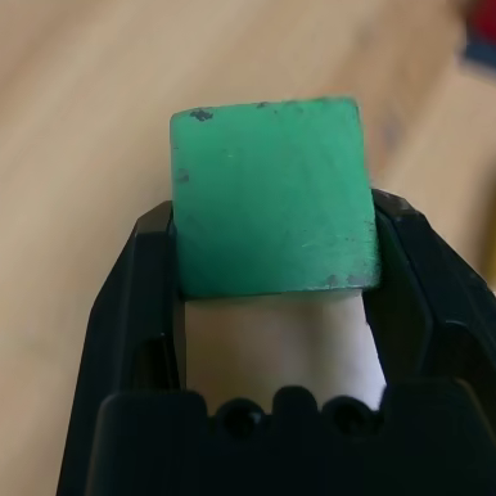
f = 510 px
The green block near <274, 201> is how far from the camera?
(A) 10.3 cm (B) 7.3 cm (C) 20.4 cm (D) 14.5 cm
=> A
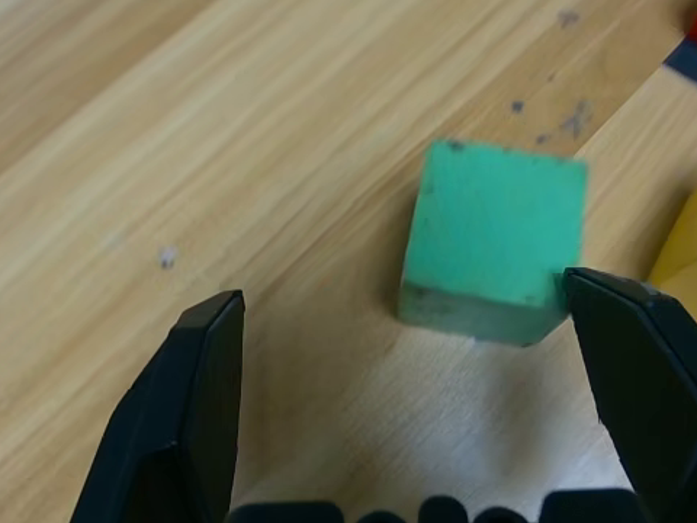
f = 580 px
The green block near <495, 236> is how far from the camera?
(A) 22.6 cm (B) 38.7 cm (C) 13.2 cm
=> C
